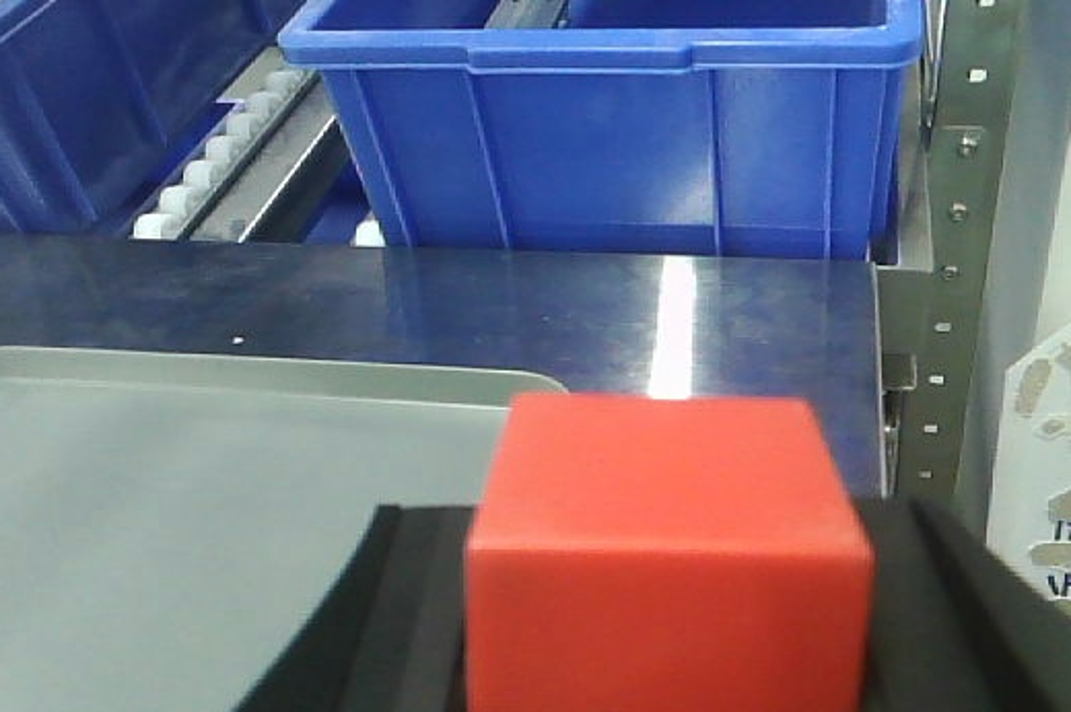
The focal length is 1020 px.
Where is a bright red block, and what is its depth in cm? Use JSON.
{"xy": [666, 618], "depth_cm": 8.3}
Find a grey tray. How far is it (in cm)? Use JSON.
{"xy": [157, 513], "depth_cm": 44.1}
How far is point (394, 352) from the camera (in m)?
0.54
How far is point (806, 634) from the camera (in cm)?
8.5
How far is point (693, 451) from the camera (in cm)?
9.8
